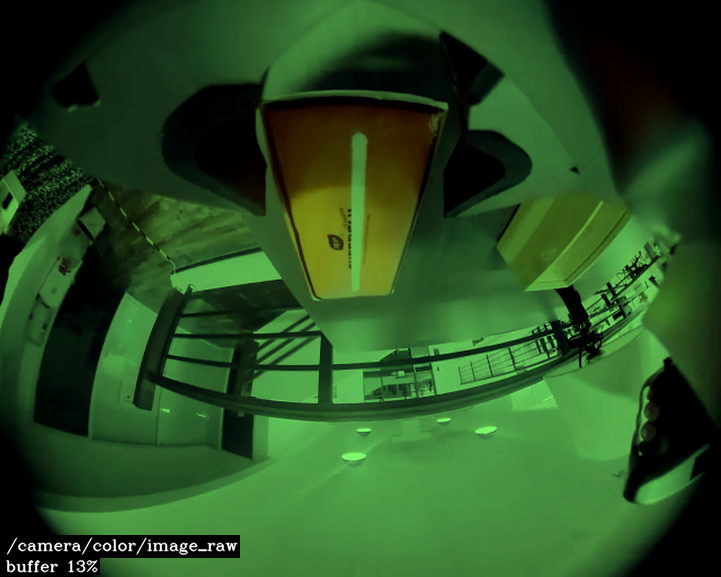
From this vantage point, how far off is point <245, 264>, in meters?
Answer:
1.18 m.
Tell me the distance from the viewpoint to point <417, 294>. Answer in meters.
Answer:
0.32 m.
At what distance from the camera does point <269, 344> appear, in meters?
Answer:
2.43 m.
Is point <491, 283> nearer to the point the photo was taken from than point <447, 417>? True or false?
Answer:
True.
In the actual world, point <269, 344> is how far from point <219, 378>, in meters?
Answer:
2.19 m.
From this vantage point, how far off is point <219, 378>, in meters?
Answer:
3.00 m.
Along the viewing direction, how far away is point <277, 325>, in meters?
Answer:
2.58 m.
